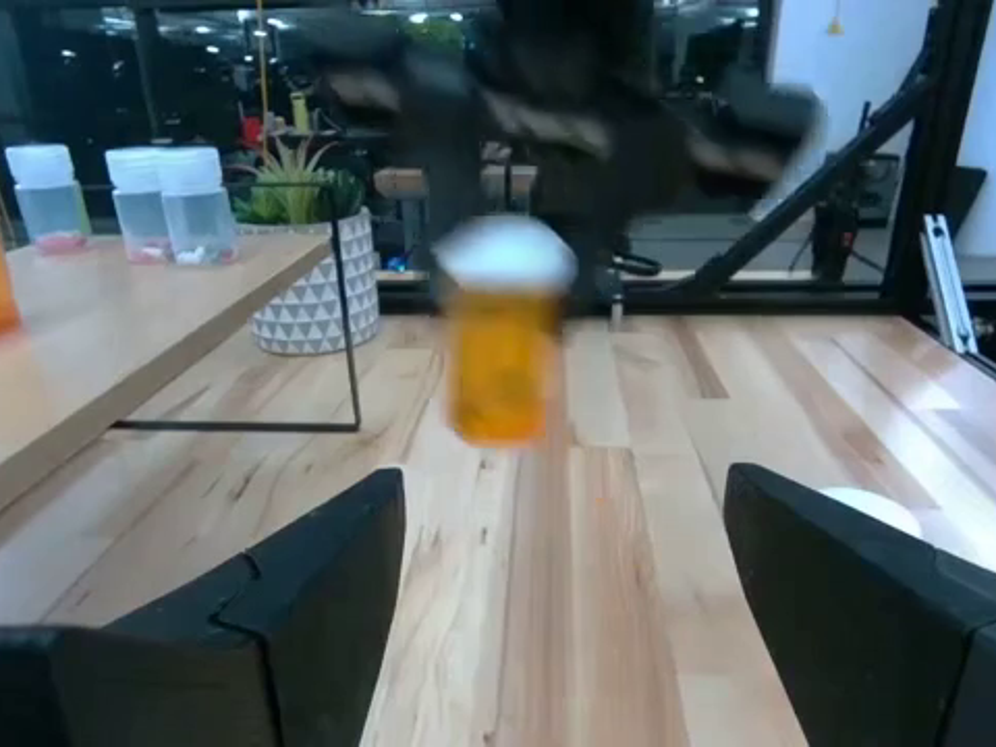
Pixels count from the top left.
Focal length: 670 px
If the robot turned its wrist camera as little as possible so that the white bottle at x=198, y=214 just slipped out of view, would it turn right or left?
right

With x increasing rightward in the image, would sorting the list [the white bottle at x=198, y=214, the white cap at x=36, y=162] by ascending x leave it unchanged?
no

